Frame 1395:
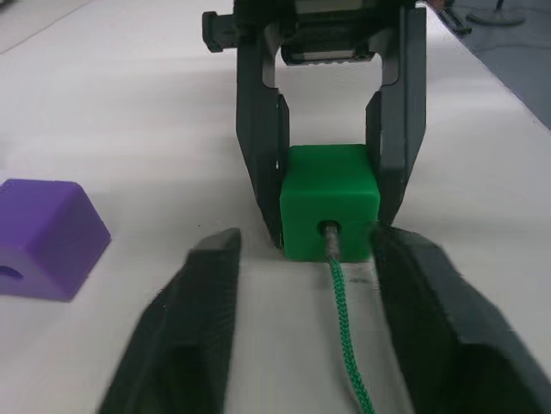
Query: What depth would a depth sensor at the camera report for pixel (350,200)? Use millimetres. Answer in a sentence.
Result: That's 97 mm.
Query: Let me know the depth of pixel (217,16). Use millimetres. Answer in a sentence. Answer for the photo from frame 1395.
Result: Pixel (217,16) sits about 135 mm away.
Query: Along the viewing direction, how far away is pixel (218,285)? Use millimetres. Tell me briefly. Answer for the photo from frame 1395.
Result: 67 mm.
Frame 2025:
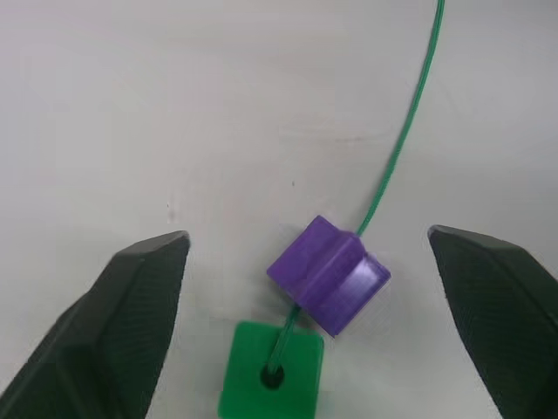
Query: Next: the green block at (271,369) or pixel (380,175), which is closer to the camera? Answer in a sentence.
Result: The green block at (271,369) is the nearer one.
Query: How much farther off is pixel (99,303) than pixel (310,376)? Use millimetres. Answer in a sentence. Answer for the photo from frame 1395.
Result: Pixel (99,303) sits 25 mm further back.
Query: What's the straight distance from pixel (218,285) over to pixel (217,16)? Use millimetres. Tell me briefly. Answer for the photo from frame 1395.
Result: approx 114 mm
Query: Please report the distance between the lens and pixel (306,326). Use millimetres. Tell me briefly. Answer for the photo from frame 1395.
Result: Roughly 100 mm.
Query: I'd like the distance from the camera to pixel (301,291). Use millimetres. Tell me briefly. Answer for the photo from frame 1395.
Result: Somewhere near 108 mm.
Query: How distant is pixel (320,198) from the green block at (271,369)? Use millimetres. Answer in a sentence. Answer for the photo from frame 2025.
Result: The distance is about 68 mm.
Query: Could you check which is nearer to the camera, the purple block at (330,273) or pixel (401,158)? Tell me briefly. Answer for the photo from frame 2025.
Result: Should be the purple block at (330,273).
